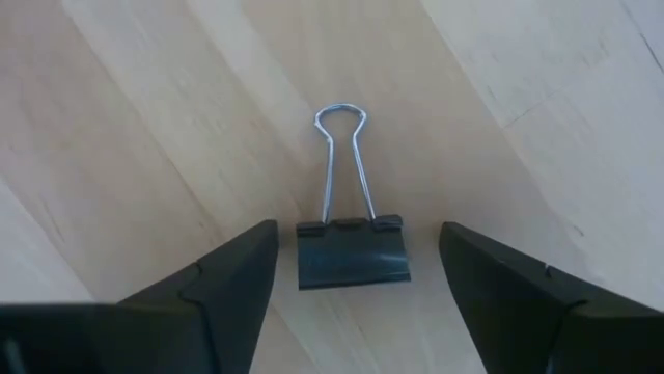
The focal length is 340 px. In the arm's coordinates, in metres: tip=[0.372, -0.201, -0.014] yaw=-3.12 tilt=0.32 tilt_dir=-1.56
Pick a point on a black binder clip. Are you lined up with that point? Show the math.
Black binder clip: pixel (351, 249)
Going straight down, the gripper lands at: (363, 243)
Gap right in the image ≈ -0.005 m
Gap up in the image ≈ 0.000 m
Image right, in the arm's axes = (cos(yaw), sin(yaw)) = (cos(-3.12), sin(-3.12)) = (-1.000, -0.022)
Image up, in the arm's axes = (-sin(yaw), cos(yaw)) = (0.022, -1.000)
Move = gap right · image right + gap up · image up = -0.005 · (-1.000, -0.022) + 0.000 · (0.022, -1.000) = (0.005, 0.000) m
New position = tip + move = (0.372, -0.201) + (0.005, 0.000) = (0.377, -0.201) m
Length of the move = √(0.005² + 0.000²) = 0.005 m
Lined up (within 0.02 m)? 0.005 < 0.02, so yes
